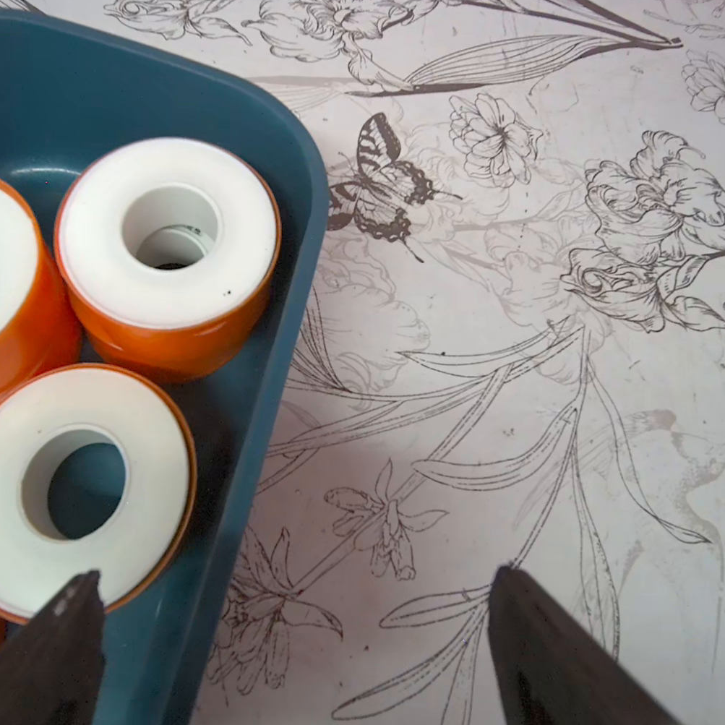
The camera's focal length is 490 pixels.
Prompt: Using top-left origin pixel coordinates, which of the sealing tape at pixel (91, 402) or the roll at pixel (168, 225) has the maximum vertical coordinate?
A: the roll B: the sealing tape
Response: B

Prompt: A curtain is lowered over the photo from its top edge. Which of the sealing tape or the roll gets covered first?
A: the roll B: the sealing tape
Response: A

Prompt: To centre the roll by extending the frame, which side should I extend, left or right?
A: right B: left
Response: B

